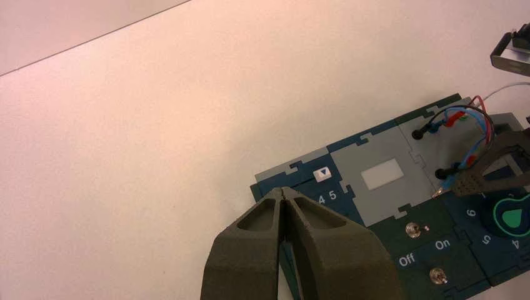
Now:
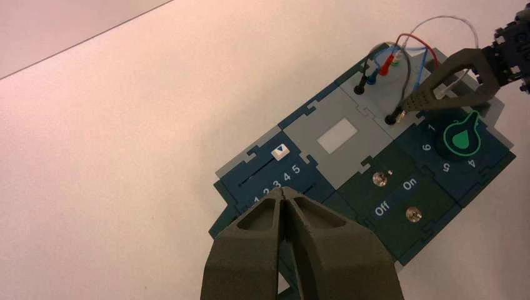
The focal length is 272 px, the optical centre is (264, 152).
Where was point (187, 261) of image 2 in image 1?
hidden
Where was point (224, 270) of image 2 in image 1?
on the gripper
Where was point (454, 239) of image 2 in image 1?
hidden
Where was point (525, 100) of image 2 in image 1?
out of view
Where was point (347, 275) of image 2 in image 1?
on the gripper
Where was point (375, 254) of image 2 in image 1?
on the gripper
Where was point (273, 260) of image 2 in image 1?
on the gripper
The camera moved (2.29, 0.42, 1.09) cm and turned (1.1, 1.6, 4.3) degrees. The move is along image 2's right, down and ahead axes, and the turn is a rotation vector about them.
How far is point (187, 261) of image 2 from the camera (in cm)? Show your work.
Match in image 1: hidden, so can't triangulate
Depth by eye ≈ 38.6 cm
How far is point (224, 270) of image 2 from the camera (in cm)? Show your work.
Match in image 1: it moves with the camera, so can't triangulate
Depth by eye ≈ 7.1 cm
